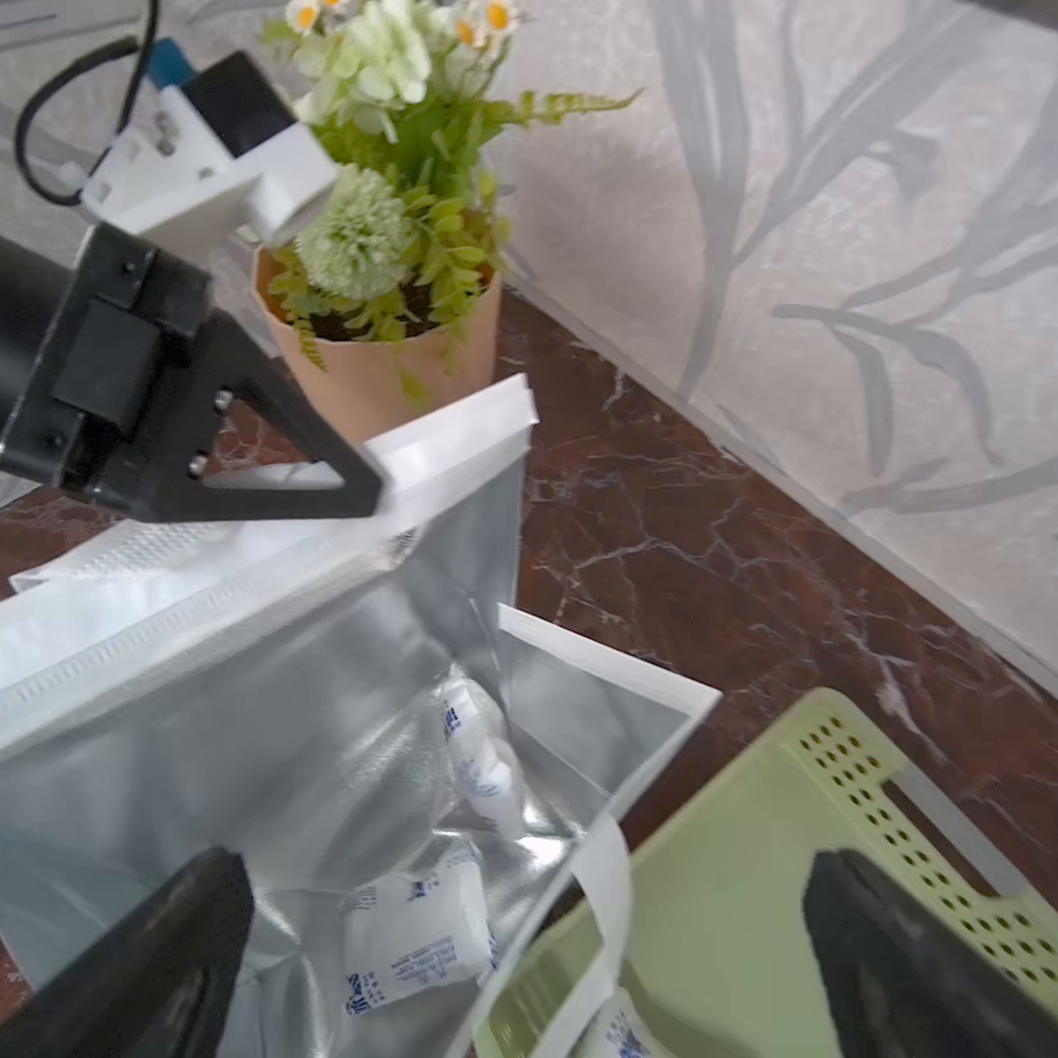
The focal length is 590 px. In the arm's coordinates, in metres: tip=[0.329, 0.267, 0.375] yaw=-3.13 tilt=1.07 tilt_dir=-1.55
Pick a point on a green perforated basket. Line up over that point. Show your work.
Green perforated basket: at (718, 975)
Spot straight below the gripper: (536, 952)
Error right in the picture ≈ 0.119 m
Error up in the picture ≈ -0.010 m
Picture right, in the arm's axes = (cos(yaw), sin(yaw)) = (cos(-3.13), sin(-3.13)) = (-1.000, -0.012)
Picture up, in the arm's axes = (-sin(yaw), cos(yaw)) = (0.012, -1.000)
Move = error right * picture right + error up * picture up = 0.119 * (-1.000, -0.012) + (-0.010) * (0.012, -1.000) = (-0.119, 0.009) m
Goal = tip + move = (0.329, 0.267) + (-0.119, 0.009) = (0.210, 0.276) m
Length of the move = sqrt((-0.119)^2 + 0.009^2) = 0.119 m
Lined up before moving (within 0.02 m)? 0.119 >= 0.02, so no
